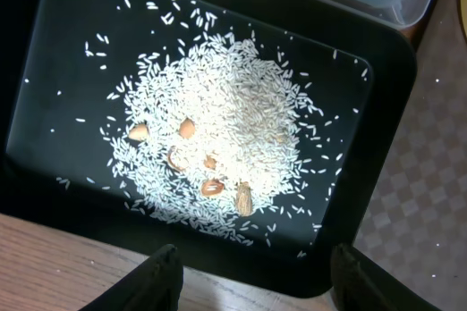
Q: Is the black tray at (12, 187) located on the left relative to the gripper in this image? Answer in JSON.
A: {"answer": true}
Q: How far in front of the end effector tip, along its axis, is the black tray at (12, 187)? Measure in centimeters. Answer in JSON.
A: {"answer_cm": 11.0}
